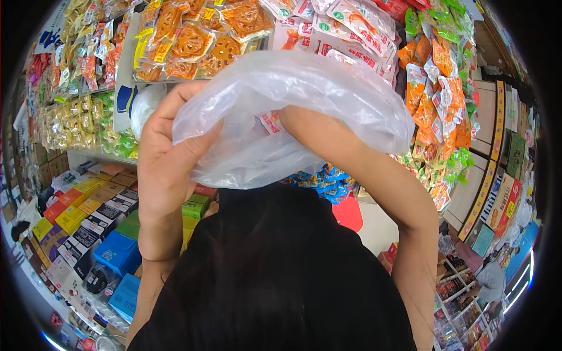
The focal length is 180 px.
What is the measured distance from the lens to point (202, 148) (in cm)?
11.2

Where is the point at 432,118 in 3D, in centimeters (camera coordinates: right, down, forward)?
(35.1, -13.6, 26.3)

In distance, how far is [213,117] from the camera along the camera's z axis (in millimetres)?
96

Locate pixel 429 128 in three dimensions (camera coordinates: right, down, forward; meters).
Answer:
(0.347, -0.115, 0.276)

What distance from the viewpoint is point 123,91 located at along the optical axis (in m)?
0.270

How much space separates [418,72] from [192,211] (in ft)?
3.816

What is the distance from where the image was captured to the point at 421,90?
0.240 meters

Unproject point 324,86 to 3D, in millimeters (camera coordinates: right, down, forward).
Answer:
(25, -45, 76)

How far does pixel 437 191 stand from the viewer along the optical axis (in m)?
0.479

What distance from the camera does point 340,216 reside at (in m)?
0.928

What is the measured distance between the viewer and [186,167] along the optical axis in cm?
11.2

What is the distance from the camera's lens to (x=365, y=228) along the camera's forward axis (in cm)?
92.5

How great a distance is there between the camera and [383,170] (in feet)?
0.665
